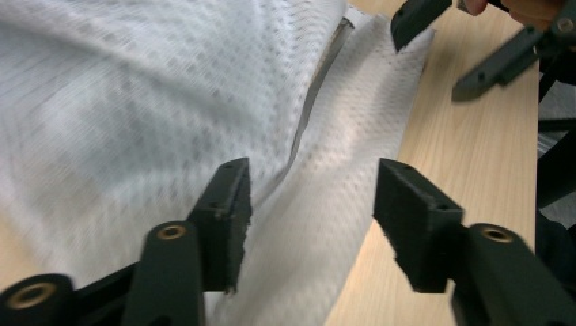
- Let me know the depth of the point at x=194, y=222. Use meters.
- 0.071 m
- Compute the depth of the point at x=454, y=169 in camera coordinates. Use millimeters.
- 200 mm
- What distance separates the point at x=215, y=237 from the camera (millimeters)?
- 71 mm
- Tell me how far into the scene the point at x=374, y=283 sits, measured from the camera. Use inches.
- 6.1 in
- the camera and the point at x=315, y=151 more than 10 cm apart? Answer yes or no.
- Yes
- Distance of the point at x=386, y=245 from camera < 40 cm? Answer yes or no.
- Yes
